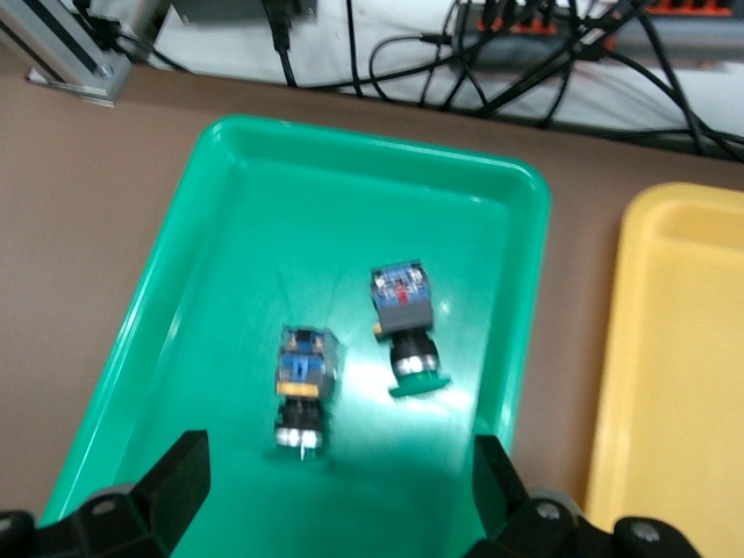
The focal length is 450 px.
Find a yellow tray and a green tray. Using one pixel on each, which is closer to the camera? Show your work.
Yellow tray: pixel (667, 462), depth ≈ 26.0 cm
Green tray: pixel (285, 214), depth ≈ 32.9 cm
Depths: 26.0 < 32.9
Answer: yellow tray
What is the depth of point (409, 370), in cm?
25.8
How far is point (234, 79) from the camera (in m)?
0.373
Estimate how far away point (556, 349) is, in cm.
28.4
